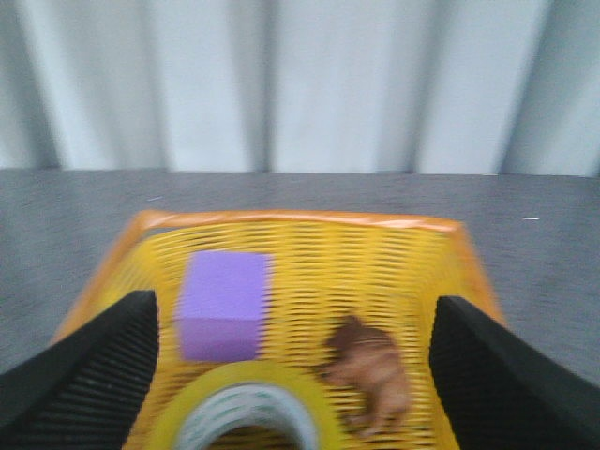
lens-to-point at (358, 243) distance: 41.2 cm
nearest to cam (the point at (52, 348)|the point at (367, 67)): the point at (52, 348)
the point at (452, 424) camera range: 10.4 cm
distance camera to the point at (354, 140): 55.7 cm
